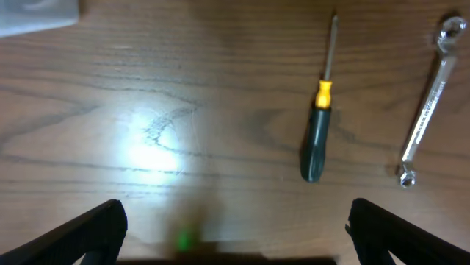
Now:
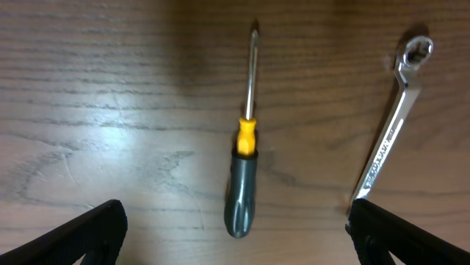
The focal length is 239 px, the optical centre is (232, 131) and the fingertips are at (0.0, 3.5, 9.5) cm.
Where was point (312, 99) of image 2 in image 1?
[371, 68]
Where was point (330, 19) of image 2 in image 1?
[385, 7]
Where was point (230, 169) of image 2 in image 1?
[309, 122]
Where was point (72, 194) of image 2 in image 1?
[188, 143]
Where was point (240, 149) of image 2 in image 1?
[319, 104]
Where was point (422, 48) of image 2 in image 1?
[456, 27]
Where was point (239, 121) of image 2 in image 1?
[318, 83]
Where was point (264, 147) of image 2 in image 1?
[333, 106]
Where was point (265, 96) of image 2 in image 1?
[336, 65]
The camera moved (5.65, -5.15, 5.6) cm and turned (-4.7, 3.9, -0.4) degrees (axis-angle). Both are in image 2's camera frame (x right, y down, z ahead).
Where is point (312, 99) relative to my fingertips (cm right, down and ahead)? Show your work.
In image 1: (371, 68)
Lens distortion: small
Corrected for the turn = (371, 68) rotated by (4.7, -3.9, 0.4) degrees = (354, 50)
Parallax in y = 50 - 99 = -49 px
Pixels from centre = 50 - 131 = -81 px
Depth = (focal length × move down - pixels from centre × move ahead) / parallax = (239 × (-5.15) - (-81) × 5.6) / (-49) = (-1230.85 - (-453.6)) / (-49) = -777.25 / (-49) = 15.9 cm
Right of the camera = (x - centre x) × depth / focal length = (312 - 232) × 15.9 / 239 = 5.3 cm
Down from the camera = (y - centre y) × depth / focal length = (99 - 131) × 15.9 / 239 = -2.1 cm
Offset = (right, down, depth) - fingertips = (5.3, -2.1, 15.9) - (0.0, 3.5, 9.5) = (5.3, -5.6, 6.4) cm
Between the fingers? no
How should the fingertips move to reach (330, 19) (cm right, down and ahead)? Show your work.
In image 1: (385, 7)
Lens distortion: small
Corrected for the turn = (385, 7) rotated by (4.7, -3.9, 0.4) degrees = (370, -12)
Parallax in x = 370 - 330 = 40 px
Pixels from centre = 370 - 232 = 138 px
Depth = (focal length × move right - pixels from centre × move ahead) / parallax = (239 × 5.65 - 138 × 5.6) / 40 = (1350.35 - 772.8) / 40 = 577.55 / 40 = 14.4 cm
Right of the camera = (x - centre x) × depth / focal length = (330 - 232) × 14.4 / 239 = 5.9 cm
Down from the camera = (y - centre y) × depth / focal length = (19 - 131) × 14.4 / 239 = -6.7 cm
Offset = (right, down, depth) - fingertips = (5.9, -6.7, 14.4) - (0.0, 3.5, 9.5) = (5.9, -10.2, 4.9) cm
Between the fingers? no
